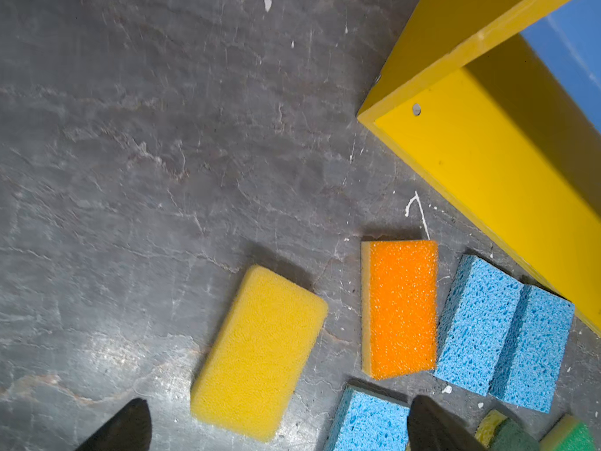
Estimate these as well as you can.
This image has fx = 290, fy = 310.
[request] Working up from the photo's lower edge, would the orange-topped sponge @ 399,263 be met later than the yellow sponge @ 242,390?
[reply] yes
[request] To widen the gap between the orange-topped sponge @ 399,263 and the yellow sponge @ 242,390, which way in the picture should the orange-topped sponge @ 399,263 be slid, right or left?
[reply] right
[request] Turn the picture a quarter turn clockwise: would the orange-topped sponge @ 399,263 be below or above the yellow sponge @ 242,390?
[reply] below
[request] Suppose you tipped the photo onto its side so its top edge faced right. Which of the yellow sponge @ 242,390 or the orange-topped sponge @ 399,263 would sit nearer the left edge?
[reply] the yellow sponge
